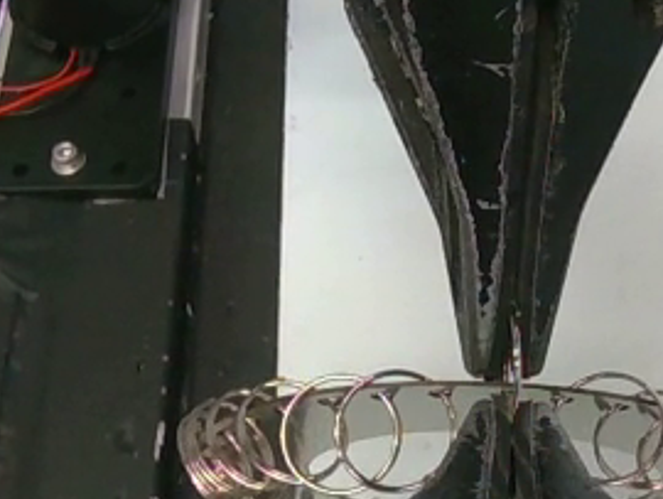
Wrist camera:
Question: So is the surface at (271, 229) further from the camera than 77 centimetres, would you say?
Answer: no

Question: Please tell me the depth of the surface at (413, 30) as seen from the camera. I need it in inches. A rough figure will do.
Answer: about 5 inches

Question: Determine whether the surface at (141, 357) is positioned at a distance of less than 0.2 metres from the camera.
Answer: no

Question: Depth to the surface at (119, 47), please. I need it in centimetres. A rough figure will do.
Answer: about 46 centimetres

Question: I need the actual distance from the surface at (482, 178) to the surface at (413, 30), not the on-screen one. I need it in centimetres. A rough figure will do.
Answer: about 3 centimetres

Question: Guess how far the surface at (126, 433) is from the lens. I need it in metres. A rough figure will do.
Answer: about 0.38 metres

